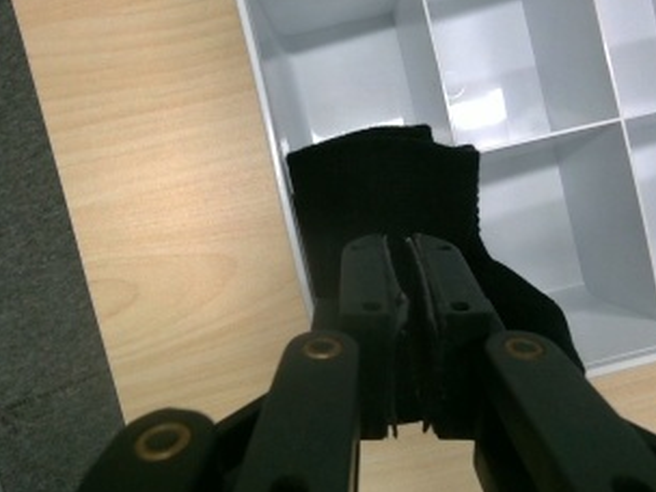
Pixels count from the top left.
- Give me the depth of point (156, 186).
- 22.4 centimetres.
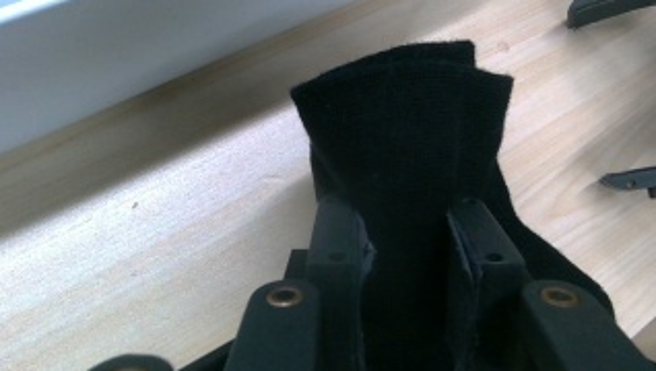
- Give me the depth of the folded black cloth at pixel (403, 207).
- 9.3 centimetres.
